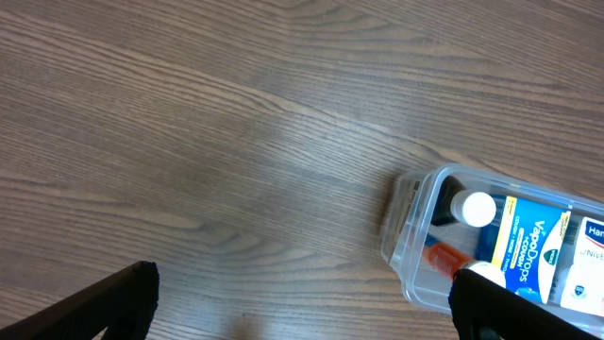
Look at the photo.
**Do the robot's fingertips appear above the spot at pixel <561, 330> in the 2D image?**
Yes.

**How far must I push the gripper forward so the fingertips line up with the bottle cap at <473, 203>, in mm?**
Roughly 146 mm ahead of the tips.

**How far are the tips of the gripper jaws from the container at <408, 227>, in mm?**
Around 211 mm, I'd say.

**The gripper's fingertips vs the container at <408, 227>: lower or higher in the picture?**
The gripper's fingertips are lower in the picture.

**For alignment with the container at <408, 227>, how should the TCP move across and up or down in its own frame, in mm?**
The alignment correction needed for the container at <408, 227> in the gripper's frame is 97 mm right and 98 mm down.

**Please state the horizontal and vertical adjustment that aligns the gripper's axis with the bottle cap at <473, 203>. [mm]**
It's 141 mm right and 64 mm down in the gripper's frame.

